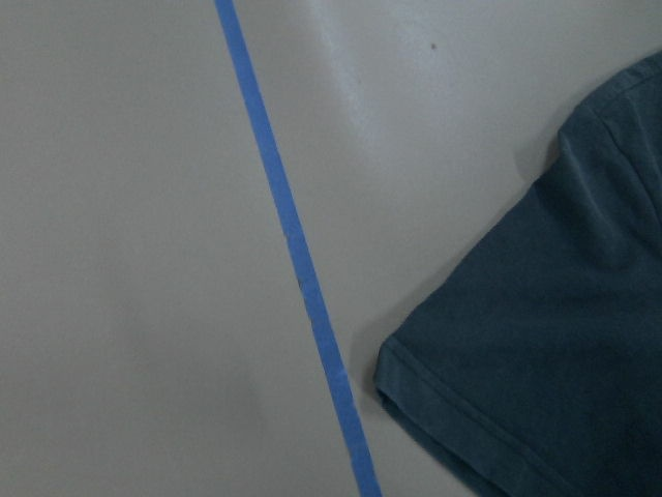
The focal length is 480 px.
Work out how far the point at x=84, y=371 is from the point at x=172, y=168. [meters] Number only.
0.106
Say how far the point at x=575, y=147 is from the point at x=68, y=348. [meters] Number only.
0.301
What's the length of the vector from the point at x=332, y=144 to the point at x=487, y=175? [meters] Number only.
0.095
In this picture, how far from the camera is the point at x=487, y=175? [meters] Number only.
0.287
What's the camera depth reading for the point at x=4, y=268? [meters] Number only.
0.220
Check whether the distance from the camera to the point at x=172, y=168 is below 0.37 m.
Yes.
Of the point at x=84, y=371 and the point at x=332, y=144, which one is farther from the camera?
point at x=332, y=144
